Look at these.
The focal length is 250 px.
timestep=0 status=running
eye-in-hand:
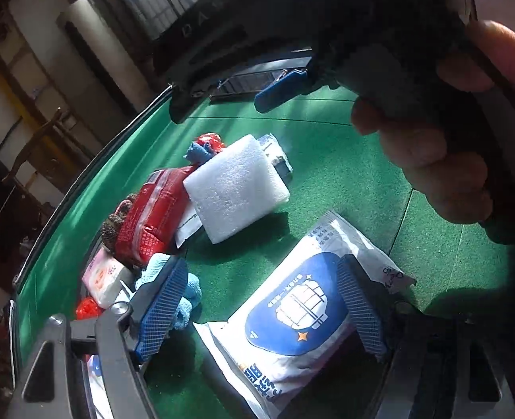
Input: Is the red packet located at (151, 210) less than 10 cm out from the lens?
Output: no
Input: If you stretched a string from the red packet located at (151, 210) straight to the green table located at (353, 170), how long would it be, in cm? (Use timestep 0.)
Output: approximately 19.4 cm
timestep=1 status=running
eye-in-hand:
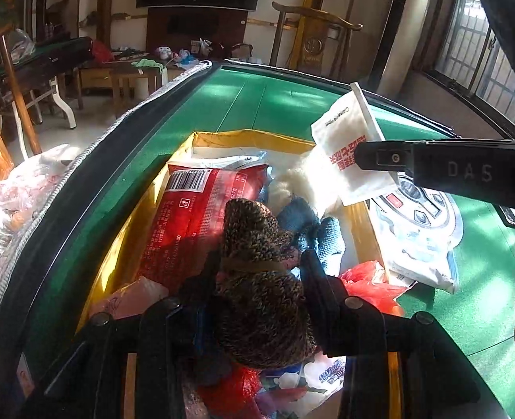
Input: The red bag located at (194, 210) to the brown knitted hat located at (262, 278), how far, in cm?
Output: approximately 6.7 cm
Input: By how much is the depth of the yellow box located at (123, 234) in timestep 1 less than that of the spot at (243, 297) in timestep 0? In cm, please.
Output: 3.0 cm
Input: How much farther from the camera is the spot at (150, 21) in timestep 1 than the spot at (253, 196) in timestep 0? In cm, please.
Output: 153.2 cm
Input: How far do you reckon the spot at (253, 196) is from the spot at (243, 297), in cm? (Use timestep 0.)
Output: approximately 8.2 cm
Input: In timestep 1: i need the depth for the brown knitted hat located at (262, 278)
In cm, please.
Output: approximately 9.1 cm
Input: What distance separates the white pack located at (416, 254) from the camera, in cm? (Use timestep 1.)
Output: approximately 20.2 cm
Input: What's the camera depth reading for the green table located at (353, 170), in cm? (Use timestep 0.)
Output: approximately 20.4 cm
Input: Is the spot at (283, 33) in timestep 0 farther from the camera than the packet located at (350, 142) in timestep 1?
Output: no
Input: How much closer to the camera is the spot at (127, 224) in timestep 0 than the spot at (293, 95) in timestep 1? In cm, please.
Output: 26.3 cm
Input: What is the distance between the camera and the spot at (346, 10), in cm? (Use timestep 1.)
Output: approximately 149.4 cm
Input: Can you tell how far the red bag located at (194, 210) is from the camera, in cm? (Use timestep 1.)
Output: approximately 14.0 cm
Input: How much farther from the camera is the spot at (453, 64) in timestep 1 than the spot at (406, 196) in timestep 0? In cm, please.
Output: 115.3 cm
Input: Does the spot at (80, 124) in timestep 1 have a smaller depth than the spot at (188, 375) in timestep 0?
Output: no
